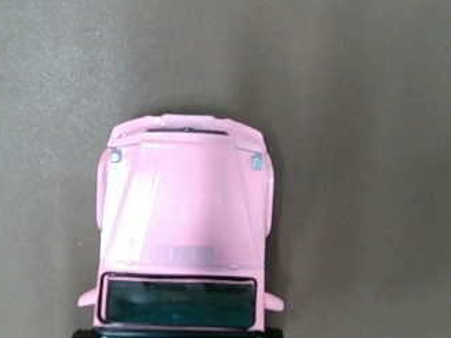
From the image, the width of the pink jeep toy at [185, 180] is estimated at 1.9 inches.
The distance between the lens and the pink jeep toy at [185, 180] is 5.6 inches.
